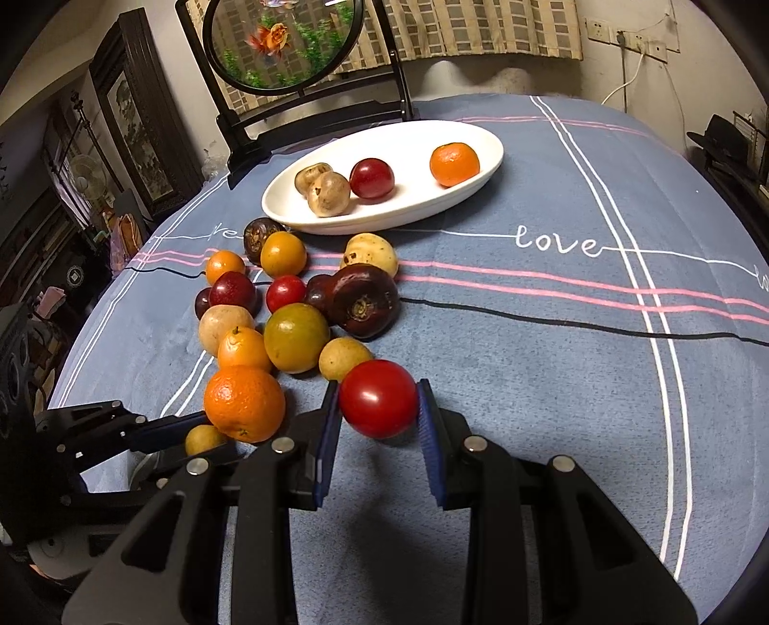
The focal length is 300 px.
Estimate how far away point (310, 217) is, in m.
0.274
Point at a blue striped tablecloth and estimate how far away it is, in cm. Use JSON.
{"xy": [552, 336], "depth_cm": 13.8}
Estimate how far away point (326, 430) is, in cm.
8.8
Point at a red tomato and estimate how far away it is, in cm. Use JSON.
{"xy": [378, 397], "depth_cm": 10.2}
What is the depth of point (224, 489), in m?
0.062
